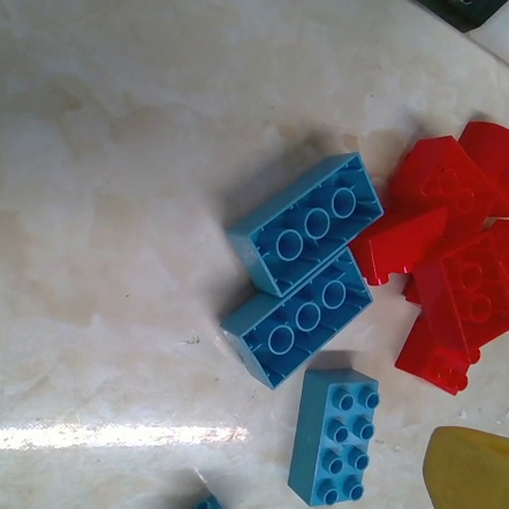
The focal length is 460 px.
To crop the blue brick seen at 311,219 out of the photo while keeping the small blue lego seen at 339,402, which edge should you trim from: top or bottom? -> top
Which side of centre, left or right, is the only one the small blue lego seen at 339,402 is absent from? -> left
With a gradient filter shading the upper part of the frame, which of the small blue lego seen at 339,402 or the blue brick seen at 311,219 receives heavier shading? -> the blue brick
